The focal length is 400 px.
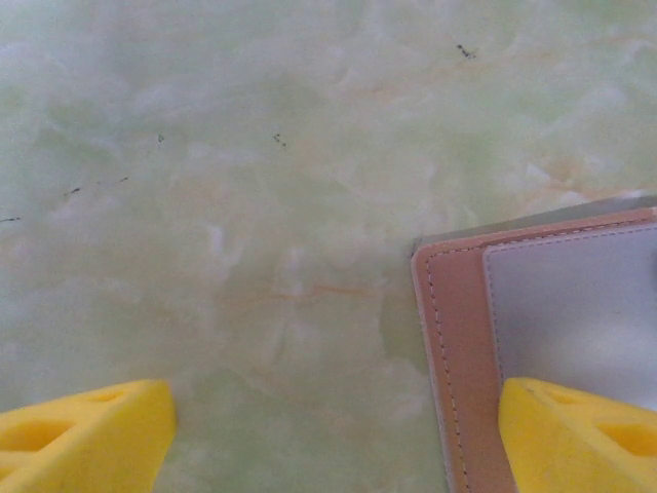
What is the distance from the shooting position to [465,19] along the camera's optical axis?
0.341ft

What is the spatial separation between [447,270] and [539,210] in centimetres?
2.8

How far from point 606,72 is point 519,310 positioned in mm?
67

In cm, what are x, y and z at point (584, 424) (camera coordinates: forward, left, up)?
(6.7, -4.3, -3.0)

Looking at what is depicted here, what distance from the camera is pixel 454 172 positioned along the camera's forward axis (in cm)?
10.1

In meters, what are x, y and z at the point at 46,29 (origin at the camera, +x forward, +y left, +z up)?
(0.099, 0.070, 0.054)

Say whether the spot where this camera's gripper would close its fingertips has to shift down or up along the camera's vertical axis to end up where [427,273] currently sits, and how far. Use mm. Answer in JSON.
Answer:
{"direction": "up", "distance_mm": 23}

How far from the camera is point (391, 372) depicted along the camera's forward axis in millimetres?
97

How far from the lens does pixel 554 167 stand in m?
0.10

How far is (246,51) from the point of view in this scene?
101 millimetres

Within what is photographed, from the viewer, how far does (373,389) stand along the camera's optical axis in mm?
96

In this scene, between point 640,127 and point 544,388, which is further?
point 640,127

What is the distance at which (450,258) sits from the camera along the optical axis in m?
0.10

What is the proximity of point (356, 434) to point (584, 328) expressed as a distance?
0.06 m

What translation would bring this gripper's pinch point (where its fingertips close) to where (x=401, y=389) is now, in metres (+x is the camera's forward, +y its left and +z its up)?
(0.001, -0.016, -0.005)

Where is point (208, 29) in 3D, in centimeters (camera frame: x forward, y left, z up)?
(10.1, 3.0, 5.5)

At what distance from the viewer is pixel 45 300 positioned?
94 mm

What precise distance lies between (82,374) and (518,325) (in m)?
0.10

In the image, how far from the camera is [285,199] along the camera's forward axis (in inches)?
3.88

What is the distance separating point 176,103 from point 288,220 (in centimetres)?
4.0

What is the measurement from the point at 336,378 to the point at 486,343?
0.04 meters

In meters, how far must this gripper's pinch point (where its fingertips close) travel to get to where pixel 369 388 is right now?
0.01

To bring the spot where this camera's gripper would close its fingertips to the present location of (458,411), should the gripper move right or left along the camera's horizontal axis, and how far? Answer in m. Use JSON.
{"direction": "right", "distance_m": 0.030}
